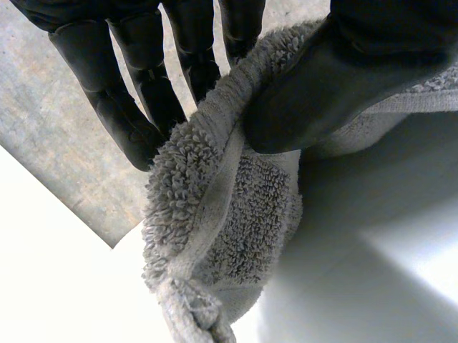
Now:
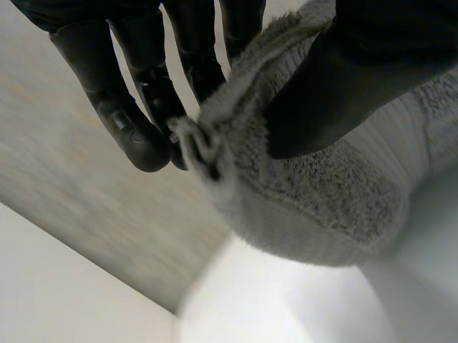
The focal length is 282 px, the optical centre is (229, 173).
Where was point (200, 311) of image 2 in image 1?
[132, 246]
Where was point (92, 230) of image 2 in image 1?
[42, 147]
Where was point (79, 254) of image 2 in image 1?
[25, 168]
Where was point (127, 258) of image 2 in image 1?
[73, 183]
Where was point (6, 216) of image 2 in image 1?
out of view
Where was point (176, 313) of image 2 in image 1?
[112, 246]
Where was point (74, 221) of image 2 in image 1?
[25, 134]
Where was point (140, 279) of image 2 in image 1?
[83, 207]
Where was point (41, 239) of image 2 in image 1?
out of view
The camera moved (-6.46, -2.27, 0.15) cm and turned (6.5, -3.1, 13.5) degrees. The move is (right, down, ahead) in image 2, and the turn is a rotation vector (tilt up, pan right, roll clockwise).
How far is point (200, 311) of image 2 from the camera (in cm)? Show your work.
Match in image 1: (132, 246)
Lens distortion: small
Without the rotation = (132, 246) rotated by (-6.5, 3.1, -13.5) degrees = (169, 299)
Shift in x = 169 - 200 = -31 px
Pixels from centre = 169 - 229 = -60 px
Depth = (focal length · move right - pixels from centre · move ahead) / shift = (282 · (-6.46) - (-60) · 0.15) / (-31) = (-1821.72 - (-9)) / (-31) = -1812.72 / (-31) = 58.5 cm
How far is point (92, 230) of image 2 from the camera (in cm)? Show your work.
Match in image 1: (42, 147)
Lens distortion: small
Without the rotation = (42, 147) rotated by (-6.5, 3.1, -13.5) degrees = (65, 220)
Shift in x = 65 - 92 = -27 px
Pixels from centre = 65 - 229 = -164 px
Depth = (focal length · move right - pixels from centre · move ahead) / shift = (282 · (-6.46) - (-164) · 0.15) / (-27) = (-1821.72 - (-24.6)) / (-27) = -1797.12 / (-27) = 66.6 cm
